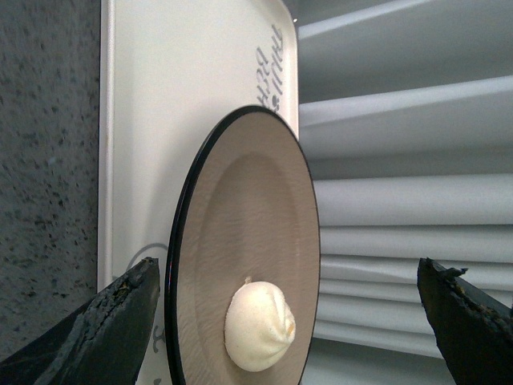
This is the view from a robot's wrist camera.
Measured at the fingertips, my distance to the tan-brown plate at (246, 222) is fifteen centimetres.
